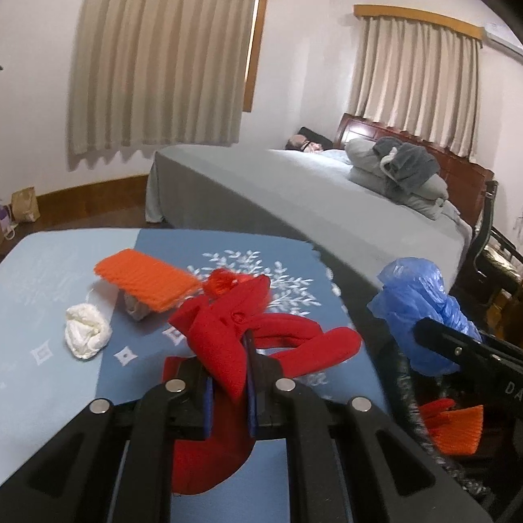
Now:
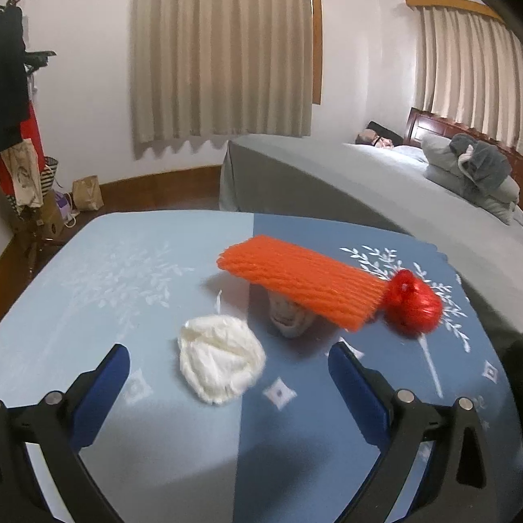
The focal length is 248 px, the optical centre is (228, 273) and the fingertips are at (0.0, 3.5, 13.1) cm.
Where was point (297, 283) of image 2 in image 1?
[130, 281]
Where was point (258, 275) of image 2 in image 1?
[113, 277]
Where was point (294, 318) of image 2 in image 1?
[134, 306]
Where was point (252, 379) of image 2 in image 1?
[100, 342]
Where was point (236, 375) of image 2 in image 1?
[90, 339]
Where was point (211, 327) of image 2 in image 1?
[77, 310]
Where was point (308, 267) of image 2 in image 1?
[143, 271]
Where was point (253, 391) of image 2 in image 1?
[109, 354]
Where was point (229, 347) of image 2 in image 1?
[84, 320]
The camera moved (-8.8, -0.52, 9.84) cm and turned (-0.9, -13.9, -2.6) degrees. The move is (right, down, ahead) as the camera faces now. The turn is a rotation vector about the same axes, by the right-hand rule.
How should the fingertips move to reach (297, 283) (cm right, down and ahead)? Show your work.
In image 1: (130, 281)
Lens distortion: too large to triangulate
Estimated depth ≈ 16.6 cm
Right of the camera = (x − centre x) × depth / focal length = (297 − 228) × 16.6 / 248 = 4.6 cm
Down from the camera = (y − centre y) × depth / focal length = (283 − 273) × 16.6 / 248 = 0.7 cm
Offset = (right, down, depth) − fingertips = (4.6, 0.7, 16.6) − (0.0, 3.5, 13.1) = (4.6, -2.8, 3.5) cm
Would closing now pinch that exact spot? no
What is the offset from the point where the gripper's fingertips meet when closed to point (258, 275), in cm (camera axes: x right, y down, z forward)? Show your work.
In image 1: (113, 277)
Lens distortion: too large to triangulate
Estimated depth ≈ 18.5 cm
Right of the camera = (x − centre x) × depth / focal length = (258 − 228) × 18.5 / 248 = 2.2 cm
Down from the camera = (y − centre y) × depth / focal length = (275 − 273) × 18.5 / 248 = 0.1 cm
Offset = (right, down, depth) − fingertips = (2.2, 0.1, 18.5) − (0.0, 3.5, 13.1) = (2.2, -3.4, 5.4) cm
Would closing now pinch that exact spot? no
